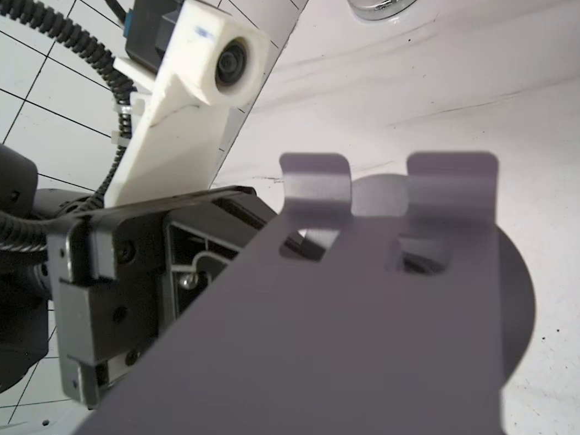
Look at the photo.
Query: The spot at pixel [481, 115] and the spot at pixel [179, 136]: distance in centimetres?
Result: ~34.7 cm.
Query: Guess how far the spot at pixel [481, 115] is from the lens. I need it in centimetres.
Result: ~38.0 cm.
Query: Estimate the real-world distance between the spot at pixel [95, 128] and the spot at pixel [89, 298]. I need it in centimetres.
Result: ~52.3 cm.
